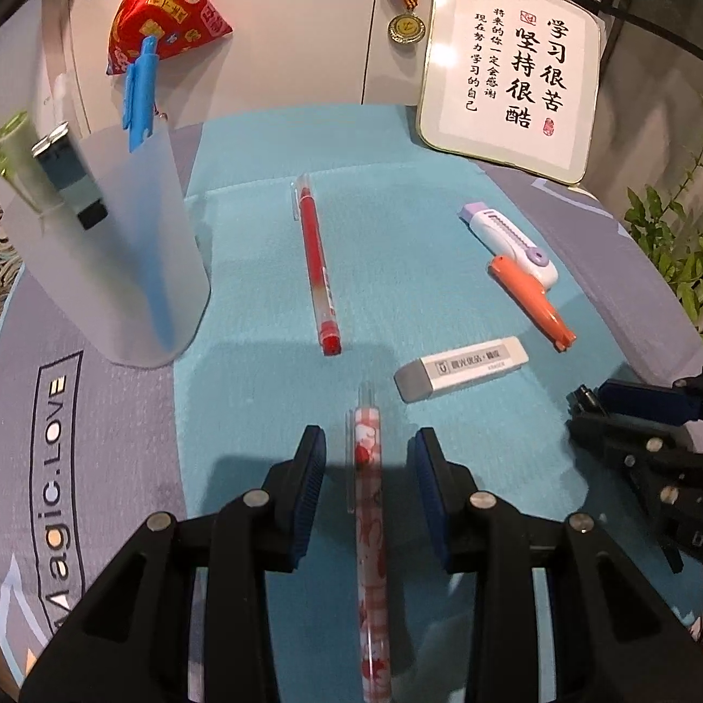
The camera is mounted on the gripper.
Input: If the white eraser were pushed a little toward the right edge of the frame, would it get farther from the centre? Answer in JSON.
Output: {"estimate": "yes"}
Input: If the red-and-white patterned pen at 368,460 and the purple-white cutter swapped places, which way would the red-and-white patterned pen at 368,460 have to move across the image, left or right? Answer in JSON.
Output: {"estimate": "right"}
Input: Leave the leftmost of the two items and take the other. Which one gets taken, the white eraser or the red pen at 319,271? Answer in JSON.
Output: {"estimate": "the white eraser"}
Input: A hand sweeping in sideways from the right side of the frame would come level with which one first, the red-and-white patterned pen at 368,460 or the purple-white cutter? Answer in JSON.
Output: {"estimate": "the purple-white cutter"}
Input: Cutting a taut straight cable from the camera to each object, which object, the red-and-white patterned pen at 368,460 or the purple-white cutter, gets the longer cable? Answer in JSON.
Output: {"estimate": "the purple-white cutter"}
